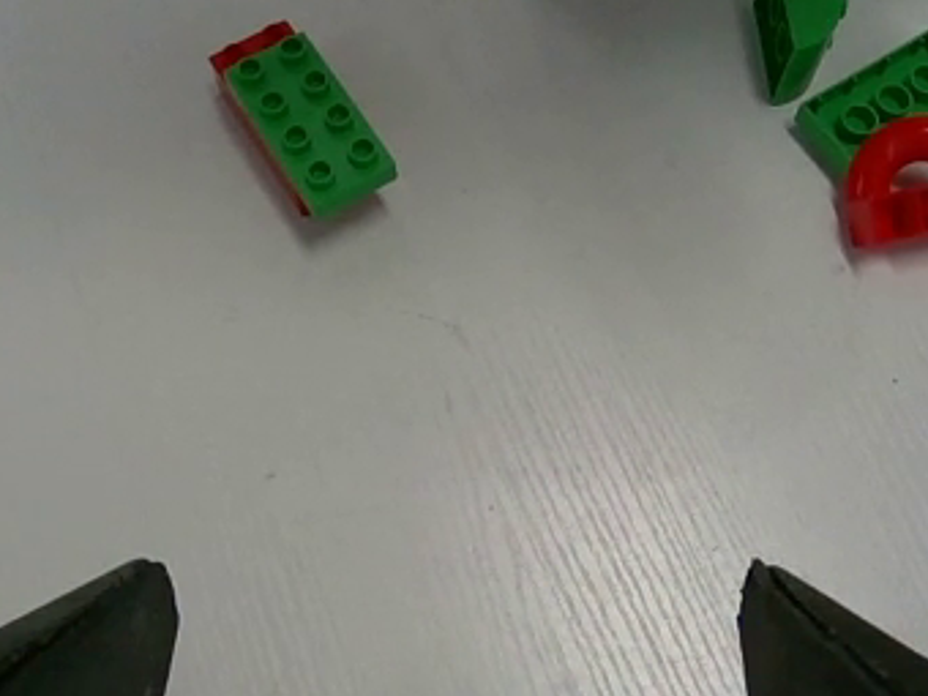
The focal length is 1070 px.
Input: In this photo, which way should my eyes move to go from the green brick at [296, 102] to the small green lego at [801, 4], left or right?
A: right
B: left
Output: A
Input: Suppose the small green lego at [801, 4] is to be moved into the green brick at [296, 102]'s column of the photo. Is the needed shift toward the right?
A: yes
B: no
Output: B
